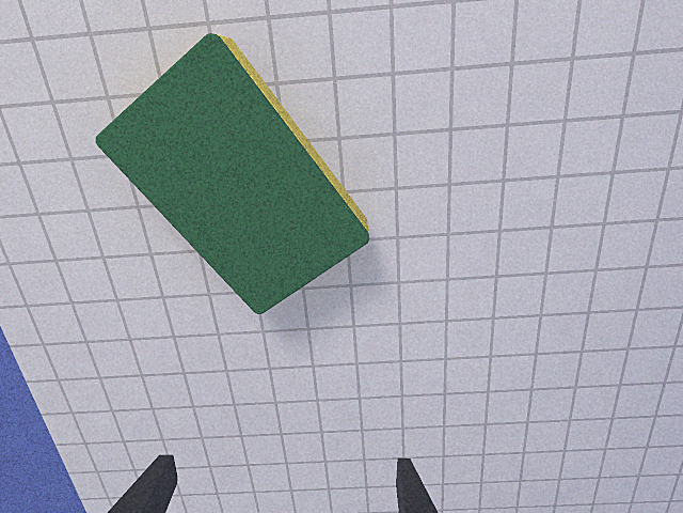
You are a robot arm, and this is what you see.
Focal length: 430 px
Depth-wise, of the spot at (318, 374) and the spot at (653, 68), the nearer is the spot at (653, 68).
Relative to the camera, the spot at (368, 360) is deeper than the spot at (631, 82) by 66 millimetres.
Looking through the camera, the spot at (646, 111) is about 208 millimetres away.
